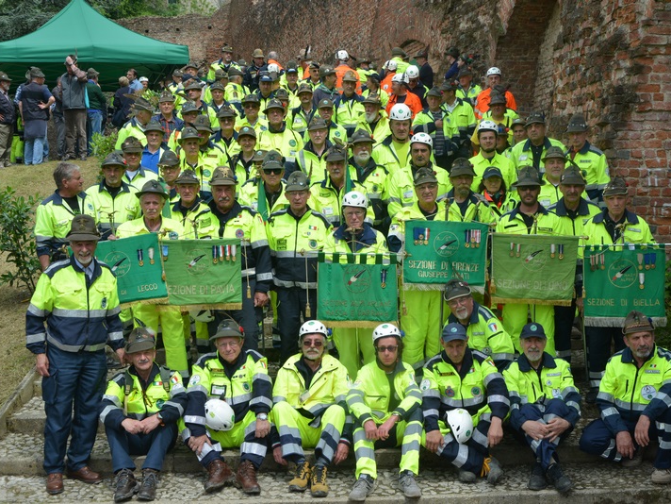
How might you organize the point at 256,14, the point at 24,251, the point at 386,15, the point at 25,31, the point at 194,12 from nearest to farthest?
the point at 24,251
the point at 386,15
the point at 25,31
the point at 256,14
the point at 194,12

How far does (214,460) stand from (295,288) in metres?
2.20

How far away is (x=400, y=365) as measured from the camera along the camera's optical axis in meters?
7.62

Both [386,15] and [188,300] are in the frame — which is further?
[386,15]

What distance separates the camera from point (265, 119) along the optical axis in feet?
41.2

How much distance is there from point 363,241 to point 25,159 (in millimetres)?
12649

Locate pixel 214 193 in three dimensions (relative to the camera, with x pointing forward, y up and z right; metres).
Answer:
(8.69, 0.63, -1.31)

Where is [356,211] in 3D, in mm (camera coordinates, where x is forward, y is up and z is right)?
(8419, 419, 222)

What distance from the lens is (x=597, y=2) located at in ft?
35.2

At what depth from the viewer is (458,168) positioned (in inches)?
357

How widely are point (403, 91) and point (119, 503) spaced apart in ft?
27.8

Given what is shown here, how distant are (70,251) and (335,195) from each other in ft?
10.1

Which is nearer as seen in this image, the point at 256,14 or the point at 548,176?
the point at 548,176

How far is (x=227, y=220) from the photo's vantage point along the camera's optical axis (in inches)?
344

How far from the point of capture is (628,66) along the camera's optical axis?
10050mm

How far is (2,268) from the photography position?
13051 mm

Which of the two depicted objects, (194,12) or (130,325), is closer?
(130,325)

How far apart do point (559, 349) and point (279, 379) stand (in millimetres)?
3097

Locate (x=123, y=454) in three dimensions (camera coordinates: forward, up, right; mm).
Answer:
(7188, -1799, -1882)

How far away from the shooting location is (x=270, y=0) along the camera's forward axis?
3195 centimetres

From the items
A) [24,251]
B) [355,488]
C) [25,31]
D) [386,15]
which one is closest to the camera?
[355,488]

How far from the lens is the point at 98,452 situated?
25.2 feet

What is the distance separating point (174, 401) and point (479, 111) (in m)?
7.79
